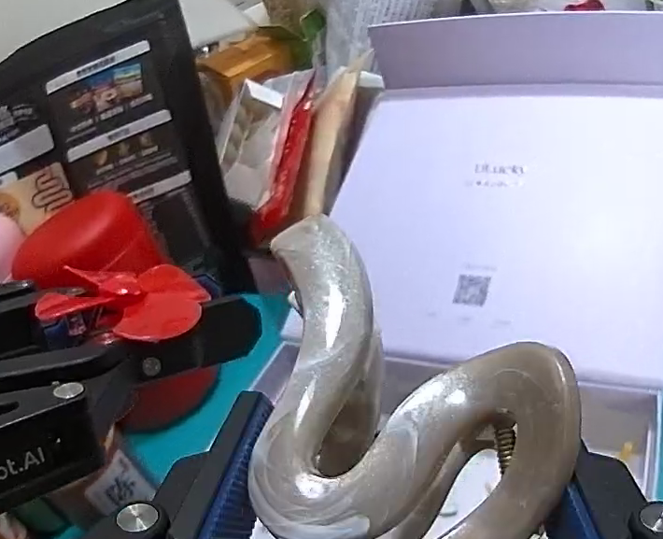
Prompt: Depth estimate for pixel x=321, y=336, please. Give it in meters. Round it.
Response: 0.11 meters

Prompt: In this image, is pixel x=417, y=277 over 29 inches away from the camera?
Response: no

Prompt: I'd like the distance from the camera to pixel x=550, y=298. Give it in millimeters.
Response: 289 millimeters

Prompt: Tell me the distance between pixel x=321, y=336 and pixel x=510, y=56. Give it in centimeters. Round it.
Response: 33 centimeters

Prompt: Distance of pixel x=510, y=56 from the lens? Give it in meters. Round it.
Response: 0.37 meters

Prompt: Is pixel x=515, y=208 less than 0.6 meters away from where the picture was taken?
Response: yes

